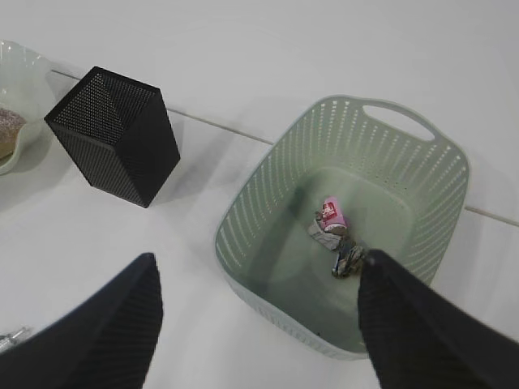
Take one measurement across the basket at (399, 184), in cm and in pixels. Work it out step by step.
Real size ≈ 16.0 cm
Edges: (265, 158), (430, 281)
Size in pixels = sqrt((430 - 265)^2 + (281 - 158)^2) = 206 px
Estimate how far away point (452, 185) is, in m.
0.350
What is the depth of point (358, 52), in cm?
53.6
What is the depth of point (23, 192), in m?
0.427
